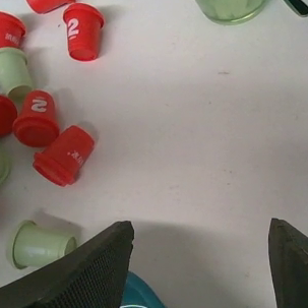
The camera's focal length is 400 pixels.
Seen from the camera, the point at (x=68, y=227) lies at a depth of 12 inches.
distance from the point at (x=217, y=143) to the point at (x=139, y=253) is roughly 4 inches
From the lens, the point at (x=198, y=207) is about 11 inches away.
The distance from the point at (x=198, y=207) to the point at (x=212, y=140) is 2 inches.
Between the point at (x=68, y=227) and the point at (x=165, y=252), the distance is 3 inches.
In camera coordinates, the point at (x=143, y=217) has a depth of 12 inches.
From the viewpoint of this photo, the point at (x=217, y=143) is 12 inches away.
